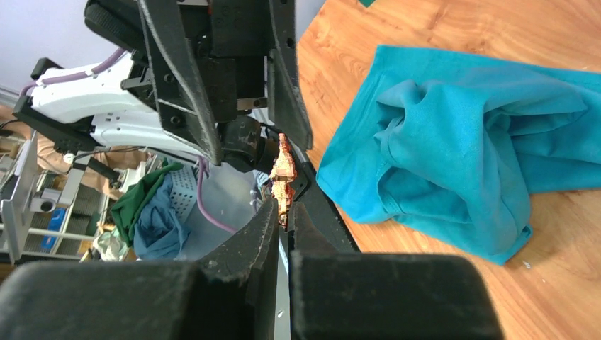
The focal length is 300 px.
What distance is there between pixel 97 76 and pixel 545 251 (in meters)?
0.51

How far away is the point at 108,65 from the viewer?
0.37 metres

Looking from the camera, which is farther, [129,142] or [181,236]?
[181,236]

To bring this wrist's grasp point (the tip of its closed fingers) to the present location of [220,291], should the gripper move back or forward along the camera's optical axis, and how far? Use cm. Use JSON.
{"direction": "back", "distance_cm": 10.4}

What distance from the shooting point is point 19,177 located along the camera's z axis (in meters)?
0.58

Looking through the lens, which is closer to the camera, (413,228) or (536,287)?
(536,287)

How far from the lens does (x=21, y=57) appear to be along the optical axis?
60.5cm

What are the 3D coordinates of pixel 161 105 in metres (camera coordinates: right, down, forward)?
(-0.095, -0.044, 0.212)

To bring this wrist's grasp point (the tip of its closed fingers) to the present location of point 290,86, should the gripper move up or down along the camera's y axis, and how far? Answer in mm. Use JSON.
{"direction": "up", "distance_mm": 74}

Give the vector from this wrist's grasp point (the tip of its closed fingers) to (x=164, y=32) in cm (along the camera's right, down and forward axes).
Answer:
(-7.4, -10.0, 3.3)

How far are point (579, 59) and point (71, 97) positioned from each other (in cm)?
56.1

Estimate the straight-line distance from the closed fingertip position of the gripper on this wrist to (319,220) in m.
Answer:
0.33

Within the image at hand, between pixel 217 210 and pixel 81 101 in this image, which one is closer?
pixel 81 101

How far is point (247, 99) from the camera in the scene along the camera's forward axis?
0.26m

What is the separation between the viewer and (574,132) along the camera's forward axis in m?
0.26

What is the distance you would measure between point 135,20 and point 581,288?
0.42 meters

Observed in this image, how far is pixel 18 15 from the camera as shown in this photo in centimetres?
56.3

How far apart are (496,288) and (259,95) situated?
0.900 feet

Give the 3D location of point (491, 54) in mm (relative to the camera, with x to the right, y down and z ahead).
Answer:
(222, -131, 344)

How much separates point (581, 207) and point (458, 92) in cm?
14.5

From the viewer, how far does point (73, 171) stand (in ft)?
2.48

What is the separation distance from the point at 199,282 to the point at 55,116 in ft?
1.68

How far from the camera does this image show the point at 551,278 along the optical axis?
24.7cm

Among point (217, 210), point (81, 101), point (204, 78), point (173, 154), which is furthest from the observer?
point (173, 154)

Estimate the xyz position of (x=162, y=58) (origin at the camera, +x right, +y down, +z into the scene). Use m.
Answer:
(-0.089, -0.072, 0.199)

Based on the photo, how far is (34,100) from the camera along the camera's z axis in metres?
0.40

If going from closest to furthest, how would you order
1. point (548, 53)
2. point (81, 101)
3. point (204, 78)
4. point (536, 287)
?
point (204, 78)
point (536, 287)
point (548, 53)
point (81, 101)
